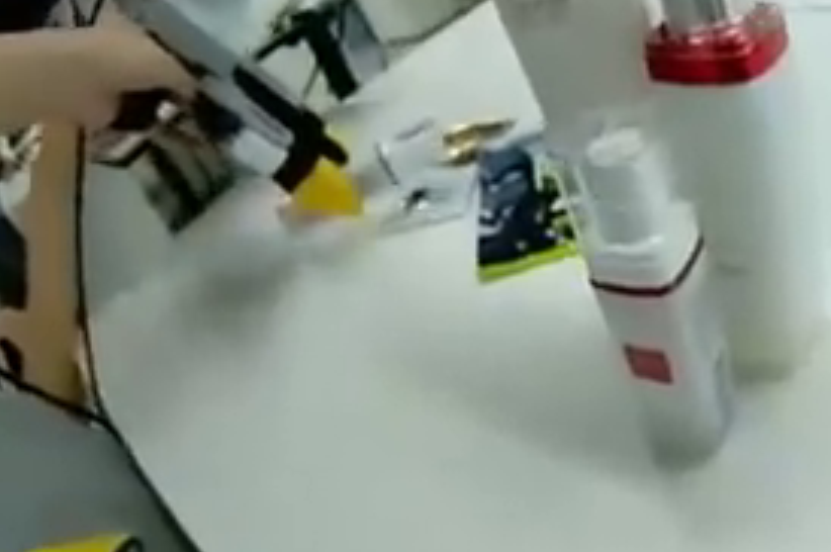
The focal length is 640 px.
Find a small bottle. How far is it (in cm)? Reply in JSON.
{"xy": [641, 241], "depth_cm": 16.6}
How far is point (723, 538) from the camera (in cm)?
18.7
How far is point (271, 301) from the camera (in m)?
0.419
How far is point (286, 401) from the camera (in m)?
0.327
